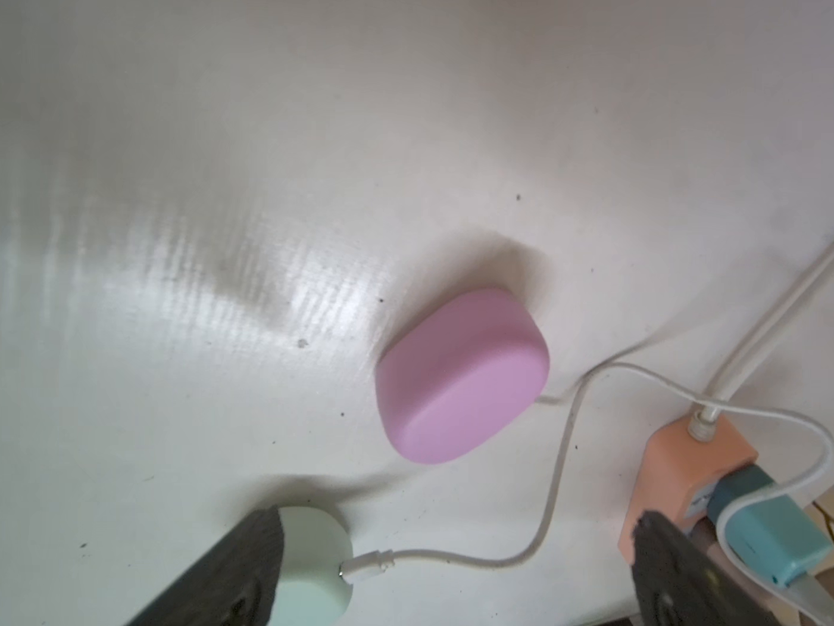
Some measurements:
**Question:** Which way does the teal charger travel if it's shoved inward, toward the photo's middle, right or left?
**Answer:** Left.

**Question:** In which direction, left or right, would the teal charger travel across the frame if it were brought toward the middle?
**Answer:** Left.

